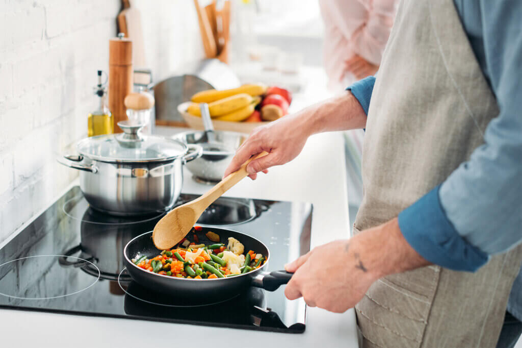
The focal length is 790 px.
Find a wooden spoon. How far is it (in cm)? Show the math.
Pixel: (193, 210)
Endpoints: (154, 243), (264, 151)
Size in pixels = sqrt((264 - 154)**2 + (243 - 151)**2) = 143 px
Physical size ~ 25.7 cm
Depth = focal length * physical size / size in pixels = 790 * 25.7 / 143 = 142.0 cm
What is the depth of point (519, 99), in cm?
106.4
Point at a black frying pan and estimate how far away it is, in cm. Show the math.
Pixel: (203, 285)
Endpoints: (126, 266), (290, 276)
Size in pixels = sqrt((290 - 126)**2 + (276 - 266)**2) = 164 px
Physical size ~ 27.3 cm
Depth = focal length * physical size / size in pixels = 790 * 27.3 / 164 = 131.5 cm
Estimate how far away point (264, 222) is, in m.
1.663
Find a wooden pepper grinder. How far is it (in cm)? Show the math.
Pixel: (119, 77)
Endpoints: (116, 132), (121, 33)
Size in pixels = sqrt((121 - 116)**2 + (132 - 33)**2) = 99 px
Physical size ~ 24.4 cm
Depth = focal length * physical size / size in pixels = 790 * 24.4 / 99 = 194.7 cm
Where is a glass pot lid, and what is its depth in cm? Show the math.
Pixel: (130, 147)
Endpoints: (77, 146), (187, 148)
Size in pixels = sqrt((187 - 77)**2 + (148 - 146)**2) = 110 px
Physical size ~ 22.7 cm
Depth = focal length * physical size / size in pixels = 790 * 22.7 / 110 = 163.0 cm
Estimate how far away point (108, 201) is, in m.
1.594
